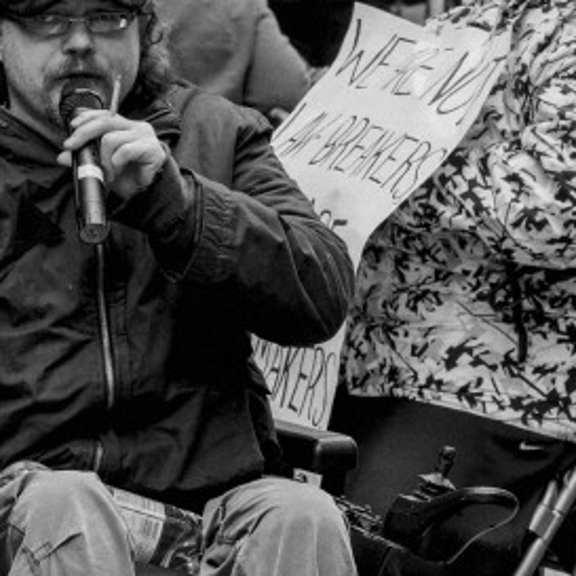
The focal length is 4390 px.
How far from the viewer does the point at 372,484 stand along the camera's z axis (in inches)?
325

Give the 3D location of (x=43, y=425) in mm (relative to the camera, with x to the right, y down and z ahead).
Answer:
(-361, 202, 6471)

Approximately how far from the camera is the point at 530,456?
8208 mm

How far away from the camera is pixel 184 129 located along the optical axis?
6.96 m

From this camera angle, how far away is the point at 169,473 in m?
6.52

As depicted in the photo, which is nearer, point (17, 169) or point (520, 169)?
point (17, 169)

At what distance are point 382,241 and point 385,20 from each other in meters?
0.77

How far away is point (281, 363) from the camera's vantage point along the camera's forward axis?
8530mm

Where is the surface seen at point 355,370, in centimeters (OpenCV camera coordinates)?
(13, 16, 842)

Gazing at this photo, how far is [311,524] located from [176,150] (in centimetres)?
105

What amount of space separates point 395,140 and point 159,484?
191 centimetres

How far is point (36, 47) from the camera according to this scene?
6.72 meters

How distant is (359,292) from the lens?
840 centimetres

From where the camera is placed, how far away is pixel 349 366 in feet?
27.7

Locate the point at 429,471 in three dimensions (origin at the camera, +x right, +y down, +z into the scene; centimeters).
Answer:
(26, 34, 818)

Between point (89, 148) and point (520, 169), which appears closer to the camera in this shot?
point (89, 148)

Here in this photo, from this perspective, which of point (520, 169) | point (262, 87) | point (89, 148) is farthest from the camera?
point (262, 87)

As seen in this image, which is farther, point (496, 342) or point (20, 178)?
point (496, 342)

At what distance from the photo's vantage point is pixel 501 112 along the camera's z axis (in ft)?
26.8

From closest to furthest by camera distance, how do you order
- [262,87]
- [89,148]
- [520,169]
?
[89,148]
[520,169]
[262,87]

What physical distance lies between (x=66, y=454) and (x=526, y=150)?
1738 mm

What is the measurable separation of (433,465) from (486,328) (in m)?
0.28

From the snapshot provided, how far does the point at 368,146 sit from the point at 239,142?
1.34 metres
